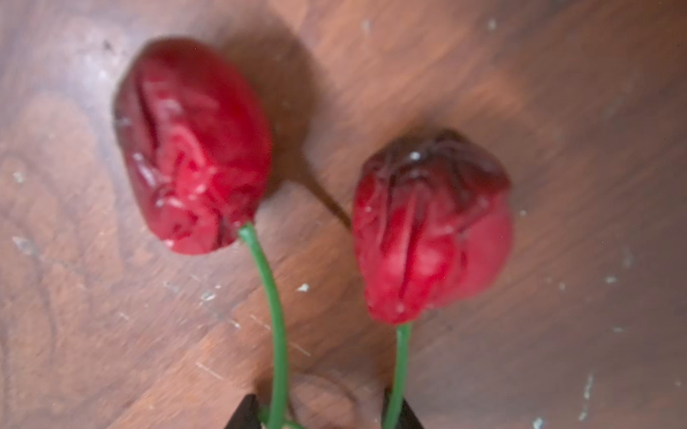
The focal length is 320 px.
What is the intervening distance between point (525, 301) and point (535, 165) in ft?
0.103

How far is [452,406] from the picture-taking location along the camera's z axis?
0.305 ft

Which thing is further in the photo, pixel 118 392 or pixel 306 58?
pixel 118 392

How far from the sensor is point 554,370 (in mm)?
87

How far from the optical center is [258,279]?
7.6cm

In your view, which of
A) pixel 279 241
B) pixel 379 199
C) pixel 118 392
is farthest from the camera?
pixel 118 392

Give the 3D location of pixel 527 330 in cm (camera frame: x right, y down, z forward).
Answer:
(4.5, 2.7, 8.1)

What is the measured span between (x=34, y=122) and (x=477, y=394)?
123 millimetres

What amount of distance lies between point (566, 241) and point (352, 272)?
0.151 ft

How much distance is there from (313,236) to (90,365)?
0.265 feet

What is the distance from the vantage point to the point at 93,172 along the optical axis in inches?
2.60

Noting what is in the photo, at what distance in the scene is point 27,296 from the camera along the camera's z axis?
3.14 inches

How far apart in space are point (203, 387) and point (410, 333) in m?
0.063

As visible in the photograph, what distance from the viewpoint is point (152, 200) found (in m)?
0.047

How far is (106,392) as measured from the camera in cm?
9.4

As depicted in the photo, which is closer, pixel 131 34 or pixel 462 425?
pixel 131 34

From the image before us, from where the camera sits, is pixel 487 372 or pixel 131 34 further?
pixel 487 372

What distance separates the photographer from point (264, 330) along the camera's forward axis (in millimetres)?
82

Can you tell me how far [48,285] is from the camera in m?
0.078

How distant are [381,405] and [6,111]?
112mm

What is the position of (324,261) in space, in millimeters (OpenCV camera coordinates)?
(-5, 10, 74)

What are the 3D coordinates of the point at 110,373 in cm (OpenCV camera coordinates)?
(-7.1, 4.5, 9.0)

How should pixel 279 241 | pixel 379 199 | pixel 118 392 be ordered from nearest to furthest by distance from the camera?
pixel 379 199, pixel 279 241, pixel 118 392
